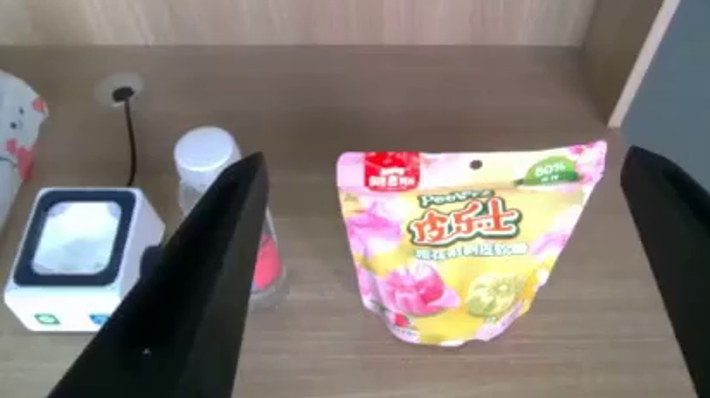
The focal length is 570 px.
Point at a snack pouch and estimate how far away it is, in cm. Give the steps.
Pixel: (471, 242)
Edges: (350, 251), (565, 242)
Span in the image = √((565 - 350)² + (251 - 242)²) = 215 px
Real span ≈ 15.4 cm
Distance = focal length · real span / span in the image = 570 · 15.4 / 215 = 40.8 cm
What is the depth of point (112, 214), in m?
0.484
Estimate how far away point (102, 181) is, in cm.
58.1
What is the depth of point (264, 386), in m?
0.467
